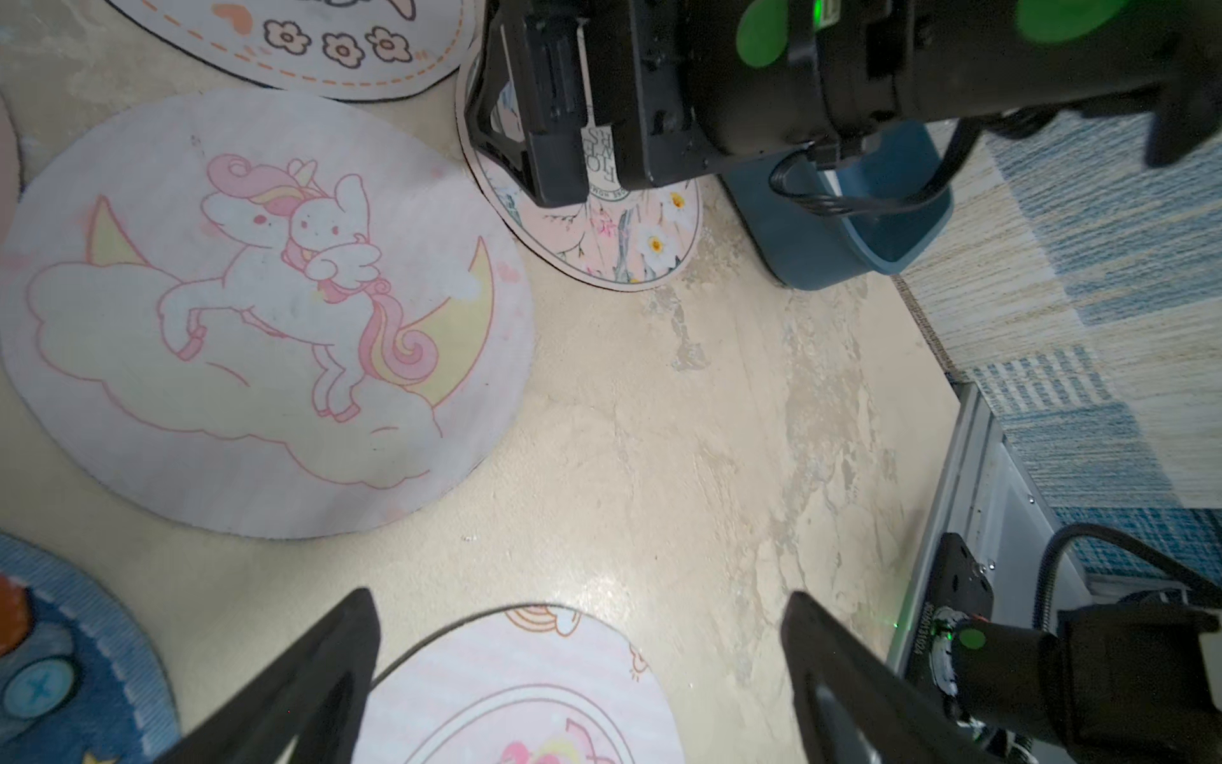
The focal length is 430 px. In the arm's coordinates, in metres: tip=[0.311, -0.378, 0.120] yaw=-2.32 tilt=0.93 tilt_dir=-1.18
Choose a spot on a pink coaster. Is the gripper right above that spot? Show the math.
Pink coaster: pixel (522, 688)
Going straight down, the gripper lands at: (473, 579)
Offset right in the picture ≈ 0.025 m
Offset up in the picture ≈ -0.040 m
Picture right, in the arm's axes = (cos(yaw), sin(yaw)) = (cos(-2.32), sin(-2.32)) = (-0.681, -0.732)
Picture up, in the arm's axes = (-sin(yaw), cos(yaw)) = (0.732, -0.681)
Move = offset right * picture right + offset up * picture up = 0.025 * (-0.681, -0.732) + (-0.040) * (0.732, -0.681) = (-0.046, 0.009) m
Target = tip + move = (0.311, -0.378) + (-0.046, 0.009) = (0.265, -0.369) m
Length of the move = sqrt((-0.046)^2 + 0.009^2) = 0.047 m
Lined up (within 0.02 m)? 0.047 >= 0.02, so no
